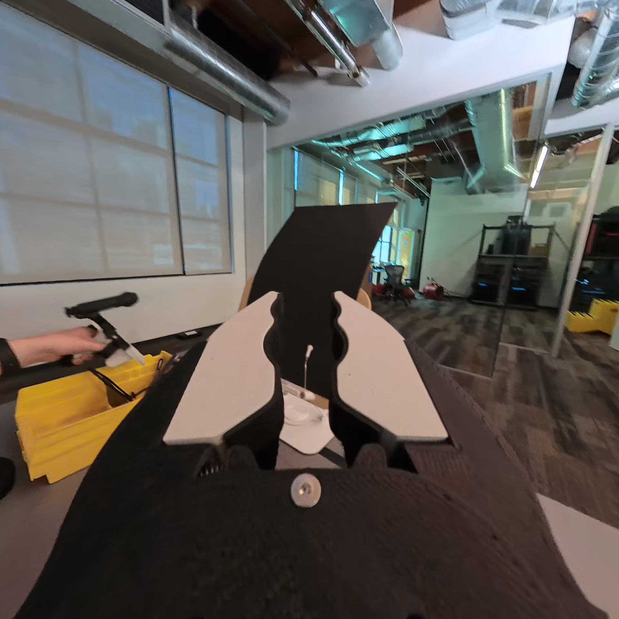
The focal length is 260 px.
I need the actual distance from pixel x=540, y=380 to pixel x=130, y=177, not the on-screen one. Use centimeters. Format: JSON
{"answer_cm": 449.1}
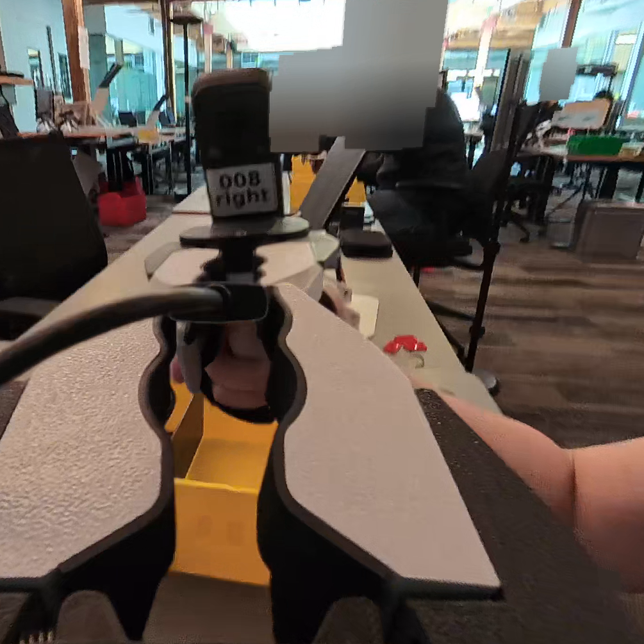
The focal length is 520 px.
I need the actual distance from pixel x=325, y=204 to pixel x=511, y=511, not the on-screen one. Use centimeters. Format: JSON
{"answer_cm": 75.6}
